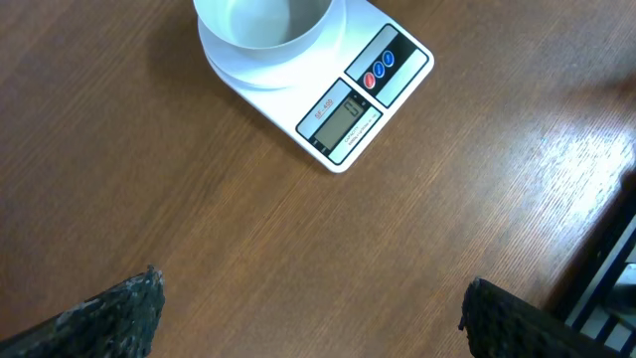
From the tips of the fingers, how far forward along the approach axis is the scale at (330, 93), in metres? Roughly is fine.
~0.24 m.
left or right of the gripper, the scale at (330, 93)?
Right.
